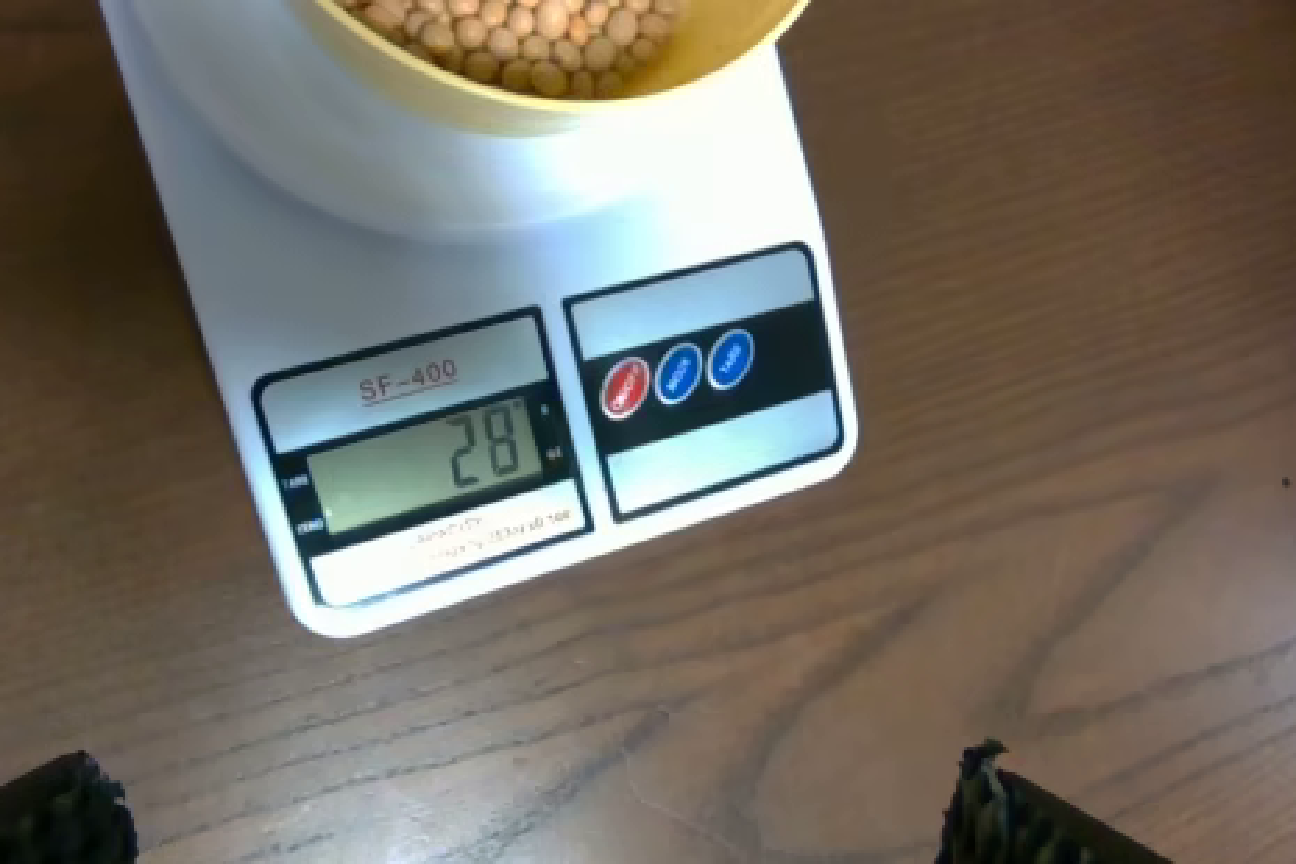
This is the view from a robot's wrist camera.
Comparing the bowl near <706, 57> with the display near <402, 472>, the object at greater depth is the display.
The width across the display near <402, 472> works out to 1.8 centimeters.
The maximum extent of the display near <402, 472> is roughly 5.1 centimeters.
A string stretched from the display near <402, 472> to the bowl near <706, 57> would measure 10.5 centimeters.
